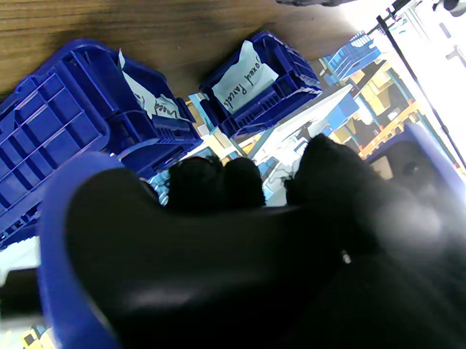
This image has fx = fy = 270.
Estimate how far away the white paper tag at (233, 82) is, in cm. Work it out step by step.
Real size ≈ 12.3 cm
Opposite edges: (216, 97), (260, 60)
Apparent size = √((260 - 216)² + (97 - 60)²) = 57 px
Depth = focal length · real size / apparent size = 270 · 12.3 / 57 = 58.3 cm
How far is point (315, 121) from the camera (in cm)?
95.2
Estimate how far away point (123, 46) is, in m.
0.353
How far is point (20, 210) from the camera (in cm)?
30.0
